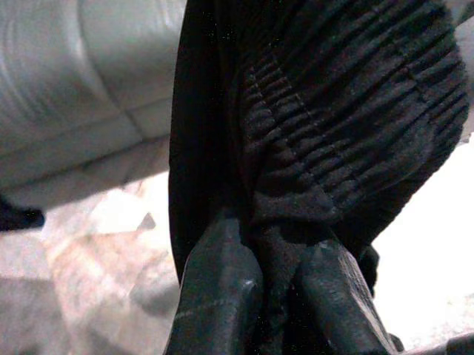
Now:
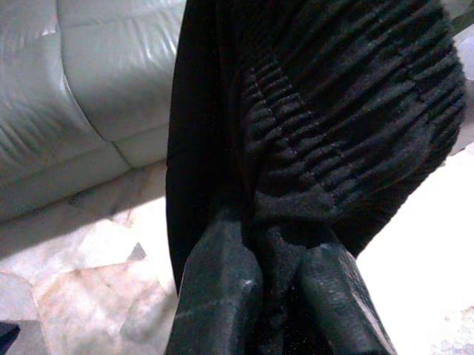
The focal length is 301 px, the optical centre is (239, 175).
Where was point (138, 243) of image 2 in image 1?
[148, 213]
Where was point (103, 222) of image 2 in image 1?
[115, 191]
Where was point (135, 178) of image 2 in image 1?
[147, 149]
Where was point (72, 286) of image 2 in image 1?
[83, 250]
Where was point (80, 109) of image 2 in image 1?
[95, 73]
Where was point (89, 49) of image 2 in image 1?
[107, 11]
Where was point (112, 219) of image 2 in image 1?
[123, 188]
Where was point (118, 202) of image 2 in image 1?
[130, 172]
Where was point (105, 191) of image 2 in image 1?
[117, 160]
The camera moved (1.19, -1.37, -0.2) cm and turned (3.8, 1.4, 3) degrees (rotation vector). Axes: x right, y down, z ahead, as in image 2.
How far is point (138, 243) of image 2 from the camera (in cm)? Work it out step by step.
In image 1: (148, 213)
Lens distortion: small
Without the rotation = (148, 213) rotated by (-3.8, -1.4, -3) degrees = (142, 239)
Disparity in x = 142 − 138 = 4 px, too small to triangulate
Depth by eye ≈ 83.4 cm
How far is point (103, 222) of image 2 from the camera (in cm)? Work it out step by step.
In image 1: (115, 191)
Lens distortion: small
Without the rotation = (115, 191) rotated by (-3.8, -1.4, -3) degrees = (107, 218)
Disparity in x = 107 − 103 = 4 px, too small to triangulate
Depth by eye ≈ 86.1 cm
